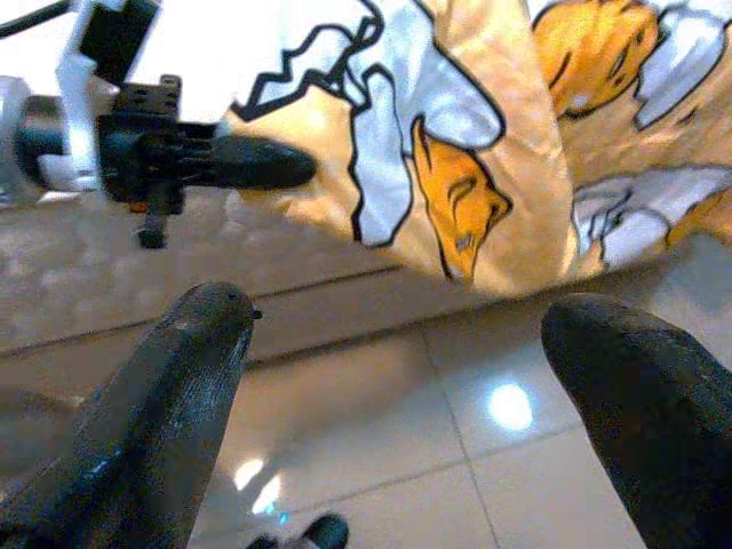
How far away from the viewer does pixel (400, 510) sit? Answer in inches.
29.0 inches.

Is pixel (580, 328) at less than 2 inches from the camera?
No.

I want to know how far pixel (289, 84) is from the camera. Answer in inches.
14.0 inches.

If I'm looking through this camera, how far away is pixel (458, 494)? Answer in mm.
749 millimetres.

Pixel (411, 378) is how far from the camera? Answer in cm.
83.4 centimetres.

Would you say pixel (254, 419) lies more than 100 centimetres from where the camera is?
No.

